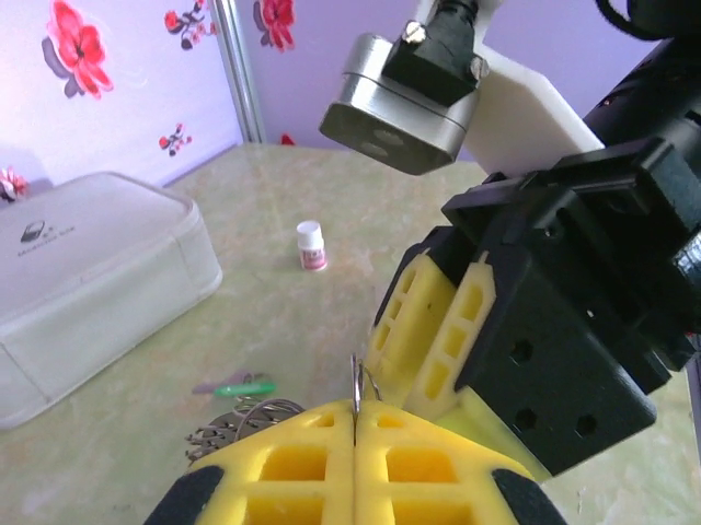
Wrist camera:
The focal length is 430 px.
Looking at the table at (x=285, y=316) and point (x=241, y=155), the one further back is point (x=241, y=155).
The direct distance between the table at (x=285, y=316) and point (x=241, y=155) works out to 474 mm.
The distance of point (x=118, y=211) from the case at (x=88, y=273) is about 103 mm.
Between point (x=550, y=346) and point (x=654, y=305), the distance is 36 mm.
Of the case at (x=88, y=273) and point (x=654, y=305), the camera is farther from the case at (x=88, y=273).
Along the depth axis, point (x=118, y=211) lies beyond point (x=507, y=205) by 312 mm.
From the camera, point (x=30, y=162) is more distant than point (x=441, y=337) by 426 mm.
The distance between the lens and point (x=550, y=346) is 106 mm.
